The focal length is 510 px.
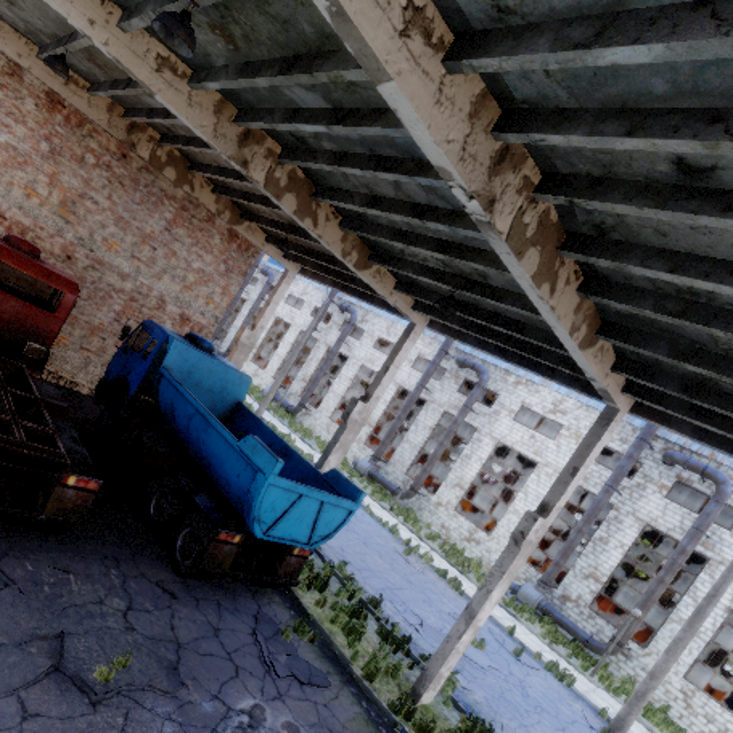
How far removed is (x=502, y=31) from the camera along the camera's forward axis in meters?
4.71

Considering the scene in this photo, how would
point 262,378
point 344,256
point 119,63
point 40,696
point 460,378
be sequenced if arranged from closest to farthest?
point 40,696, point 119,63, point 344,256, point 460,378, point 262,378

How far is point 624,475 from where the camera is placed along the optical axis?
1035 inches

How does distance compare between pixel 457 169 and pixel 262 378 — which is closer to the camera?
pixel 457 169

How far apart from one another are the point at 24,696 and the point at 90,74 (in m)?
14.0

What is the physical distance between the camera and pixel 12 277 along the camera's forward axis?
14807 millimetres

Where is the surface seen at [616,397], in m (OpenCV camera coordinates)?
(4.90, 0.69, 10.64)

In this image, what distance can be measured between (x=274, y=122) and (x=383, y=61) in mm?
4732

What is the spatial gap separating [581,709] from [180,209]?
2122 cm

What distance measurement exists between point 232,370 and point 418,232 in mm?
6975

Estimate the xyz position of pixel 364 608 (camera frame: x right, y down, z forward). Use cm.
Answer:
(-8, 637, 1289)

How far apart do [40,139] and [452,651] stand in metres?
16.9

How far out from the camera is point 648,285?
740 centimetres

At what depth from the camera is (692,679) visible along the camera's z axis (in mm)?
24266

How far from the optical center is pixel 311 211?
38.3 feet

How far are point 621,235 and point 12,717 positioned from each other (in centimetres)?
911

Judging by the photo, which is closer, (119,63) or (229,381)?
(119,63)

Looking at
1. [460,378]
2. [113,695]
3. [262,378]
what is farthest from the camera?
[262,378]

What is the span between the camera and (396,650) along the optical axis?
1217 cm

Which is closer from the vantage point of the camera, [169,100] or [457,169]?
[457,169]

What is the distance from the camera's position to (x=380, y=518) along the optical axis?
25093 mm

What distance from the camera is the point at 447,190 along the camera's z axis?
842 cm

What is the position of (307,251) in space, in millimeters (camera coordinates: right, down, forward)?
(-1963, -3612, 17007)
